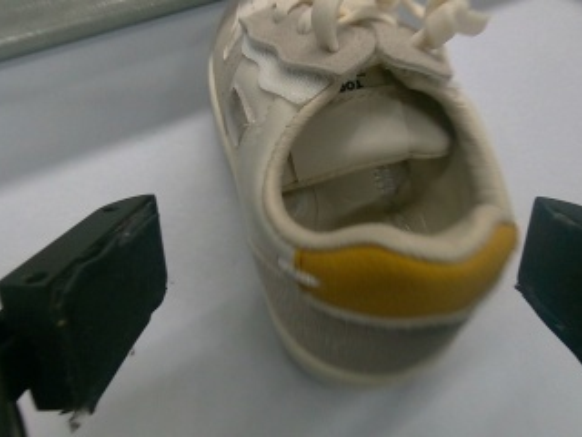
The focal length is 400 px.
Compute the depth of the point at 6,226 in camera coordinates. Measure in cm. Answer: roughly 14.0 centimetres
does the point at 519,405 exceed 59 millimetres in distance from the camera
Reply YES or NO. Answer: YES
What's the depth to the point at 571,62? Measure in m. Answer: roughly 0.197 metres
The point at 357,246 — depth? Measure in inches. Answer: roughly 2.8 inches
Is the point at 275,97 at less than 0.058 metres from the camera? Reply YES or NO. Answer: NO
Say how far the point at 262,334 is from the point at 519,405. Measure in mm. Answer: roughly 87 millimetres
